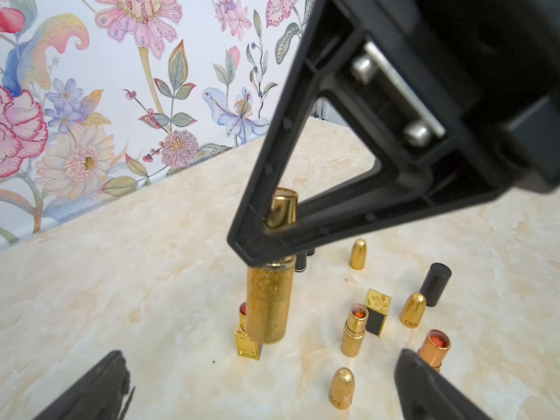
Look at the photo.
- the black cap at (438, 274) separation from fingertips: 27 centimeters
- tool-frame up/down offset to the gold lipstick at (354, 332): down: 12 centimeters
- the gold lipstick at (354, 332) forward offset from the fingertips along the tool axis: 12 centimeters
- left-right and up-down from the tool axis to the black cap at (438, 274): right: 19 centimeters, then down: 10 centimeters
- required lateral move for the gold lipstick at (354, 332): right
